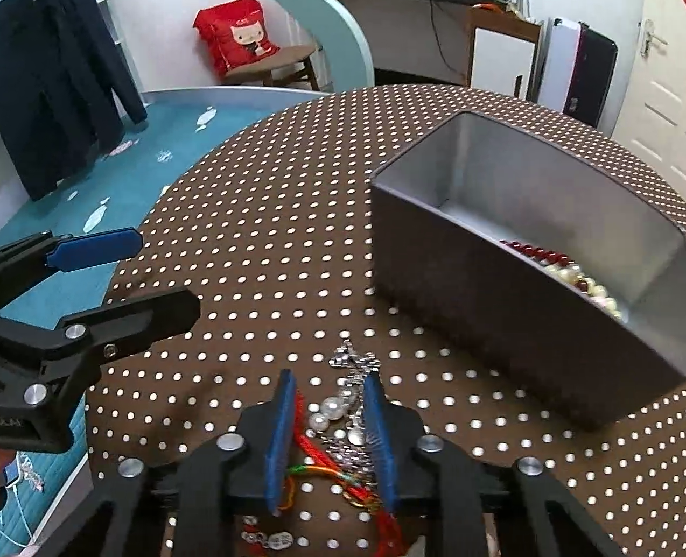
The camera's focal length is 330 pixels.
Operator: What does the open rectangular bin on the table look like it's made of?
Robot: Metal, or metal-look plastic
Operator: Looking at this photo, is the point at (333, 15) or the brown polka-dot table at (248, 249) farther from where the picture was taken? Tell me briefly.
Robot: The point at (333, 15) is further away.
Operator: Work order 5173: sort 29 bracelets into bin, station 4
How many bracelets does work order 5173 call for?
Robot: It calls for 29 bracelets.
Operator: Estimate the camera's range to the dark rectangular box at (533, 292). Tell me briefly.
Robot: Around 9.5 centimeters.
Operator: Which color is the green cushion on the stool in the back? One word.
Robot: Red
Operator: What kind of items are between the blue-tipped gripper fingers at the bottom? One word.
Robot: Jewelry
